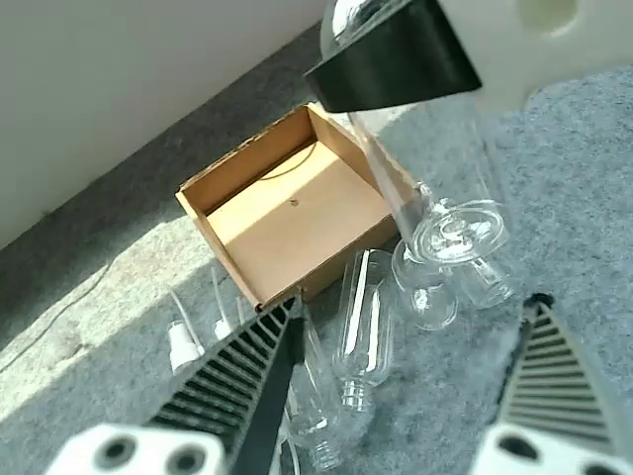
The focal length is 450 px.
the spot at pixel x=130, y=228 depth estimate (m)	0.43
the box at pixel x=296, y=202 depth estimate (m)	0.40
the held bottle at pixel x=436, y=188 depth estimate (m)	0.38
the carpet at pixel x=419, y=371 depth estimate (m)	0.31
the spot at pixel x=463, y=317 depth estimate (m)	0.32
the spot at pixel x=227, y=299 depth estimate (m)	0.37
